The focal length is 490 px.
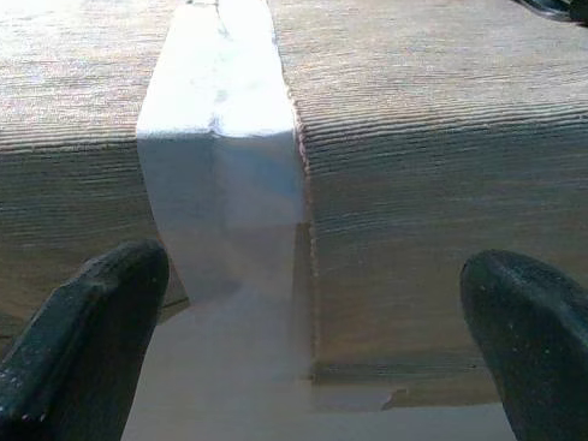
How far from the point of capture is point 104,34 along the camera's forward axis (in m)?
0.205

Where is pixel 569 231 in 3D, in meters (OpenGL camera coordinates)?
(0.095, -0.004, -0.172)

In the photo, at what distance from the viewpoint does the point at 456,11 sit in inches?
8.59

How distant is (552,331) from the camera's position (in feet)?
0.238

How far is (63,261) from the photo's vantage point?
161 millimetres

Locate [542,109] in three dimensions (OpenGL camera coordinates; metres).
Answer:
(0.073, 0.033, -0.146)

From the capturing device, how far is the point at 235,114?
146 mm

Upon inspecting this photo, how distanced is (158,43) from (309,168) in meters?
0.095

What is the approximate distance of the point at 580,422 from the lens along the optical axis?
0.067 m

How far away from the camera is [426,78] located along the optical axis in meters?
0.162

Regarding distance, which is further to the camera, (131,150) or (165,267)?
(131,150)

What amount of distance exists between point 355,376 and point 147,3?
21.5 centimetres

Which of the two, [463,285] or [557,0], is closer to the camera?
[463,285]

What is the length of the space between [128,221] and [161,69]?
58mm

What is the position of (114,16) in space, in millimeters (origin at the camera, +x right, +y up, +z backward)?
(-83, 95, -224)

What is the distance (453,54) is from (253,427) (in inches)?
8.97

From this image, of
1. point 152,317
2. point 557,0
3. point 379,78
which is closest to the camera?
point 152,317

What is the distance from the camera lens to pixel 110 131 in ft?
0.454

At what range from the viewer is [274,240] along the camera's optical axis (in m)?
0.166

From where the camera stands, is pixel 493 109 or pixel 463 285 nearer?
pixel 463 285

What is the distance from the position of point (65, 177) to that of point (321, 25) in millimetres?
124

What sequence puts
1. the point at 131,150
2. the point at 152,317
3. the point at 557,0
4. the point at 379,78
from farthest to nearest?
the point at 557,0
the point at 379,78
the point at 131,150
the point at 152,317

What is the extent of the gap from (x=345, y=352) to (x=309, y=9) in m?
0.160
